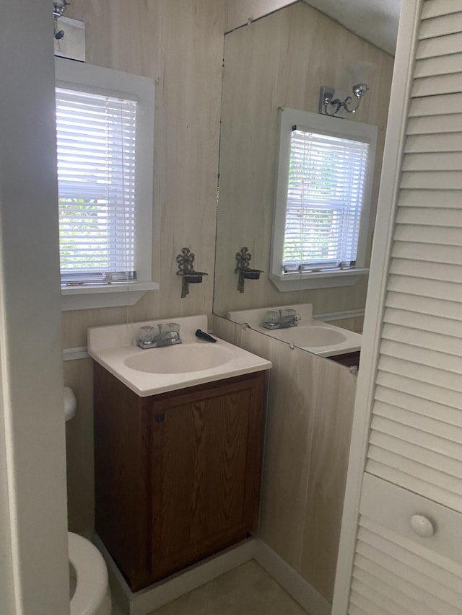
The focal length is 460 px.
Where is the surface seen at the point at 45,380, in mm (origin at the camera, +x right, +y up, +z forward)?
(-149, -59, 372)

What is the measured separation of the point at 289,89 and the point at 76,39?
88cm

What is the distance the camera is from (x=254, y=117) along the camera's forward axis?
211 centimetres

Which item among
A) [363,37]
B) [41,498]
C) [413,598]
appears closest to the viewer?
[41,498]

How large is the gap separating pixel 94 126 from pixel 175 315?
86 centimetres

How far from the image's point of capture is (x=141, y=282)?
6.49ft

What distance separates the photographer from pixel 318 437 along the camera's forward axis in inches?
67.0

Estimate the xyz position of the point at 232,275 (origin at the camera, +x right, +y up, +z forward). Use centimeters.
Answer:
(1, 15, 223)

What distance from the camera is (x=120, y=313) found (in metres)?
1.97

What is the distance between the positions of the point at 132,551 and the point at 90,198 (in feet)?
4.44

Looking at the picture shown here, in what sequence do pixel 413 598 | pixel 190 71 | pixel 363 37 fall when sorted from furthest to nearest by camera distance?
pixel 190 71 → pixel 363 37 → pixel 413 598

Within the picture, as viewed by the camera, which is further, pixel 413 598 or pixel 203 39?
pixel 203 39

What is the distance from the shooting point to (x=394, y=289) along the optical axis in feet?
3.63

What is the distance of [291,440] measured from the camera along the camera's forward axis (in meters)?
1.83

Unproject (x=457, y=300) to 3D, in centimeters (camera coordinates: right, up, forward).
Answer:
(49, 2, 99)

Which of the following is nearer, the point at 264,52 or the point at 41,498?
the point at 41,498

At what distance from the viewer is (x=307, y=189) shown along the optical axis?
199 cm

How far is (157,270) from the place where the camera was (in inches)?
80.2

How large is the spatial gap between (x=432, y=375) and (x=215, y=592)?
1395 millimetres

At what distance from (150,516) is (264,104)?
5.81 feet

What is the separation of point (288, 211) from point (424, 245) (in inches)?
42.6

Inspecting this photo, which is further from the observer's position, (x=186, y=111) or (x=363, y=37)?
(x=186, y=111)

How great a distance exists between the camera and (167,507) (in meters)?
1.69
